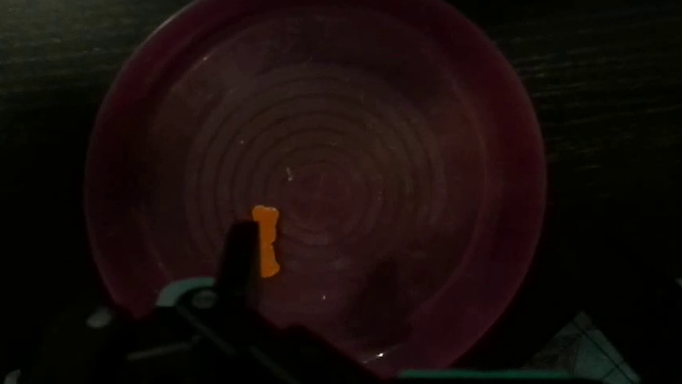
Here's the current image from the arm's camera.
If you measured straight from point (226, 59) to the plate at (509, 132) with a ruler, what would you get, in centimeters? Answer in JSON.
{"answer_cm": 11.9}
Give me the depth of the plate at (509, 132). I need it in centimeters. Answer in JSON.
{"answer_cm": 24.3}
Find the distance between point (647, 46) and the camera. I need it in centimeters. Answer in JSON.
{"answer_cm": 25.3}
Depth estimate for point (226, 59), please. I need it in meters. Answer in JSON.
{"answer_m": 0.231}
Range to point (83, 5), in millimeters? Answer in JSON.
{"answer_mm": 221}
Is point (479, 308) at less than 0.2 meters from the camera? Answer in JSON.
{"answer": false}
